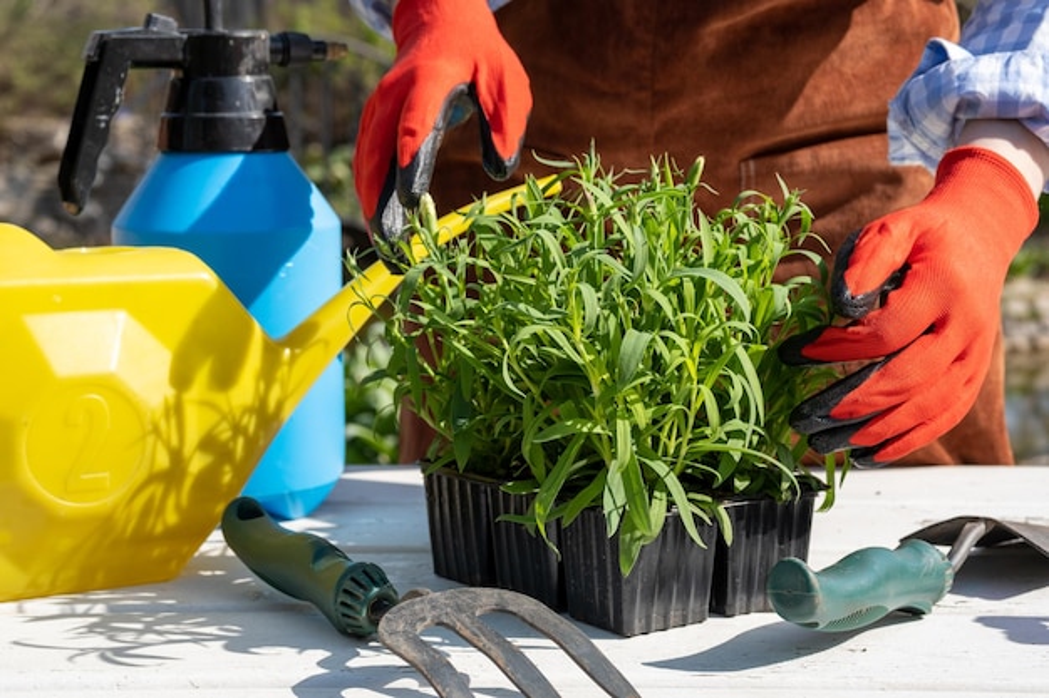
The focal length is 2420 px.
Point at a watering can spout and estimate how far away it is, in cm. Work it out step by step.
Location: (367, 298)
Endpoints: (294, 362), (552, 178)
Size in pixels = sqrt((552 - 294)^2 + (362 - 178)^2) = 317 px
Physical size ≈ 17.1 cm
Depth = focal length * physical size / size in pixels = 2420 * 17.1 / 317 = 130.5 cm
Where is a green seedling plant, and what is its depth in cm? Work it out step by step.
Location: (615, 350)
Endpoints: (387, 327), (826, 370)
Size in pixels = sqrt((826 - 387)^2 + (370 - 327)^2) = 441 px
Physical size ≈ 21.2 cm
Depth = focal length * physical size / size in pixels = 2420 * 21.2 / 441 = 116.3 cm
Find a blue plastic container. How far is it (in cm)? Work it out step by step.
Location: (230, 205)
Endpoints: (155, 14), (330, 486)
Size in pixels = sqrt((330 - 155)^2 + (486 - 14)^2) = 503 px
Physical size ≈ 28.4 cm
Depth = focal length * physical size / size in pixels = 2420 * 28.4 / 503 = 136.6 cm
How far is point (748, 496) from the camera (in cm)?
117.8
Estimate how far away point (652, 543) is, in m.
1.154
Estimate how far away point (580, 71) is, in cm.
161.6
